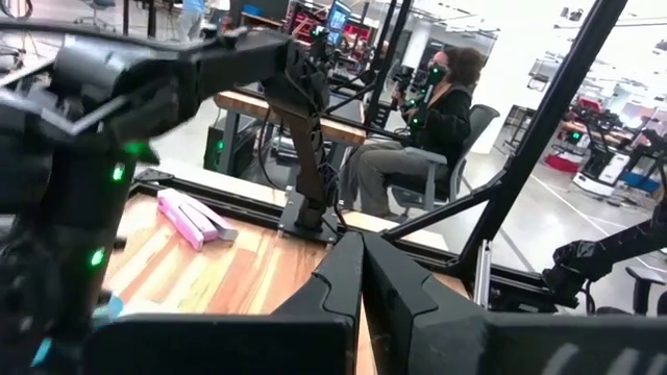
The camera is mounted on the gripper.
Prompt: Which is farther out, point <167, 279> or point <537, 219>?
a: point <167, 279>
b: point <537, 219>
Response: b: point <537, 219>

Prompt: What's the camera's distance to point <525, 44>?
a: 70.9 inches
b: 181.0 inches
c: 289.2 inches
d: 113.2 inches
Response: b: 181.0 inches

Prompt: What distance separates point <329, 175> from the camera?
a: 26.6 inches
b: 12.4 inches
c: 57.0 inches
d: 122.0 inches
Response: a: 26.6 inches

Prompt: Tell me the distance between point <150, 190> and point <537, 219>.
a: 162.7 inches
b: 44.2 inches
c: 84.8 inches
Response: a: 162.7 inches

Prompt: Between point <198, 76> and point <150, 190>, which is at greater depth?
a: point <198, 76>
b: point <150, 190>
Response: b: point <150, 190>

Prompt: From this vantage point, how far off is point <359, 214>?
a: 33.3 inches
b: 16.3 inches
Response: a: 33.3 inches

